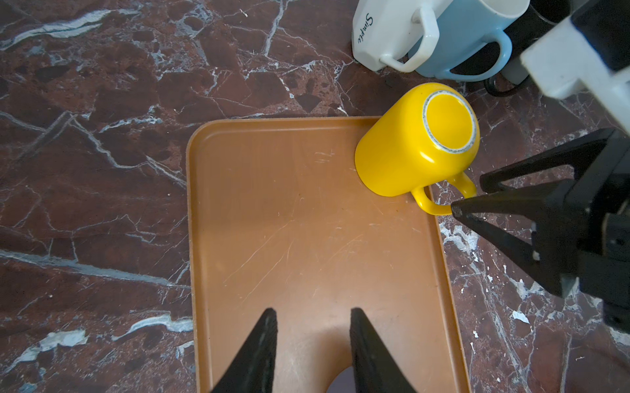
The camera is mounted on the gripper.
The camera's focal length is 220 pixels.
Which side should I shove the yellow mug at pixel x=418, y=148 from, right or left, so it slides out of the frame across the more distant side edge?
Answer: right
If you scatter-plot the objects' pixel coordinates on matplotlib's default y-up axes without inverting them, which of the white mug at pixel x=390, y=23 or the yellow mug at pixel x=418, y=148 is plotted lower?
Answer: the white mug
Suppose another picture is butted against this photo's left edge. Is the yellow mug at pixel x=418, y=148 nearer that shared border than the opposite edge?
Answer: no
